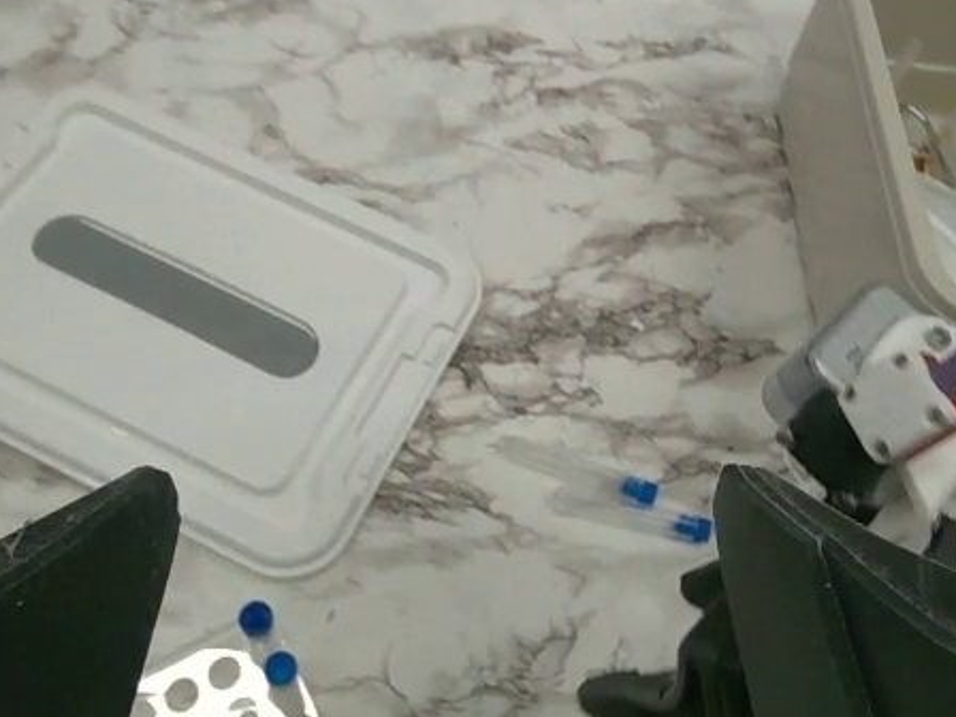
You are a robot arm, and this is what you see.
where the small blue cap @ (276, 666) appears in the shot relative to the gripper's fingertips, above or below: below
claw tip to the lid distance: 38.6 centimeters
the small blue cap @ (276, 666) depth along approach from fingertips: 8.0 centimeters
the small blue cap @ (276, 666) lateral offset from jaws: 8.8 centimeters to the left
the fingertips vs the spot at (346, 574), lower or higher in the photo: higher
